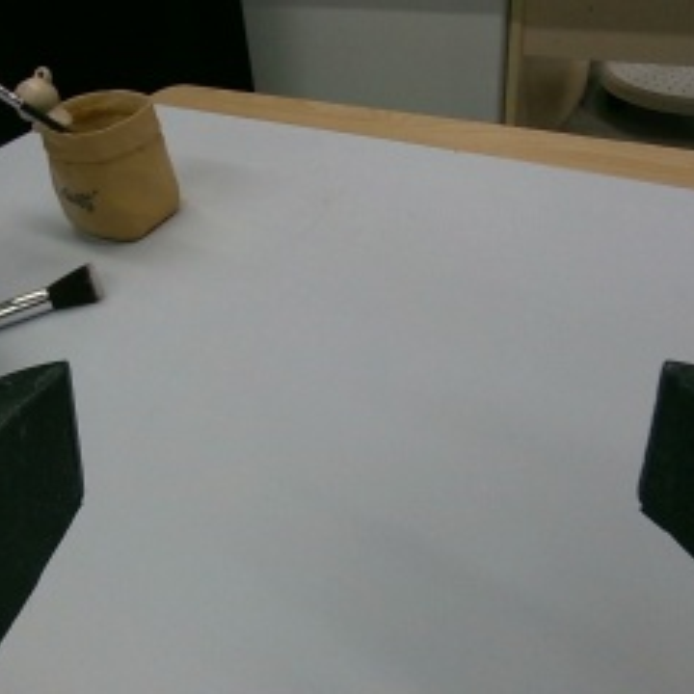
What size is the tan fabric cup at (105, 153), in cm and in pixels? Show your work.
Real span ≈ 10.3 cm
Endpoints: (87, 93), (132, 239)
Apparent span = √((132 − 87)² + (239 − 93)²) = 153 px
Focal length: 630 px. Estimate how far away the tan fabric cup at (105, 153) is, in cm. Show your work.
Distance from the camera = focal length × real span / apparent span = 630 × 10.3 / 153 = 42.4 cm
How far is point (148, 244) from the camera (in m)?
0.415
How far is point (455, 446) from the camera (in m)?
0.258
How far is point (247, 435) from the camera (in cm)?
27.8
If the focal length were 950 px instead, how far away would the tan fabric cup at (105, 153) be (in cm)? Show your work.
Distance from the camera = focal length × real span / apparent span = 950 × 10.3 / 153 = 64.0 cm
